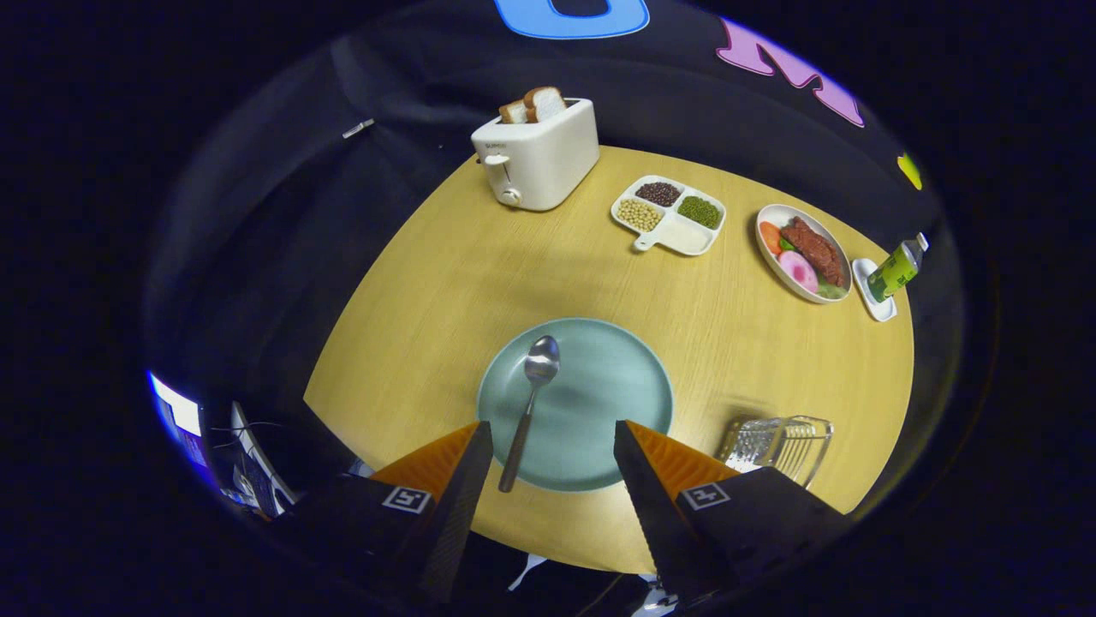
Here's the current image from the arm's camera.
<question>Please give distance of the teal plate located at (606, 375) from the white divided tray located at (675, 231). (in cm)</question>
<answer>25.3</answer>
